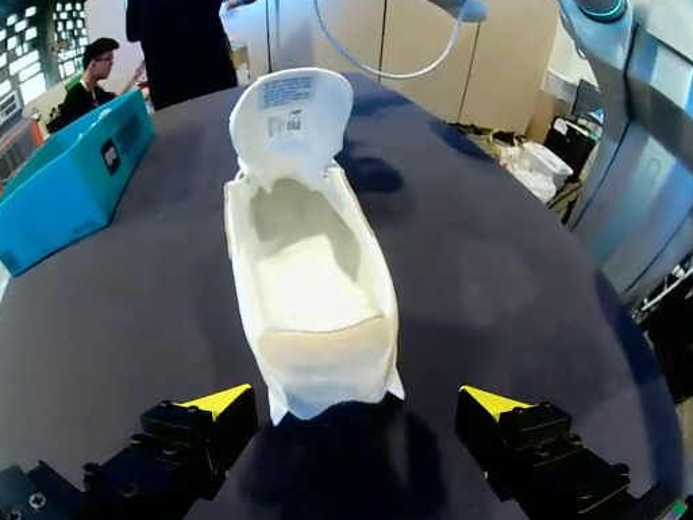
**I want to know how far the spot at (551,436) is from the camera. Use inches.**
The camera is 2.0 in from the spot at (551,436).

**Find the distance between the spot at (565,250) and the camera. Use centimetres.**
Roughly 29.4 cm.

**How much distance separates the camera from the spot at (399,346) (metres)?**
It's roughly 0.213 m from the lens.

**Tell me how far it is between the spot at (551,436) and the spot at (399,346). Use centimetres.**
About 16.5 cm apart.

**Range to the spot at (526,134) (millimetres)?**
2390 mm, roughly.

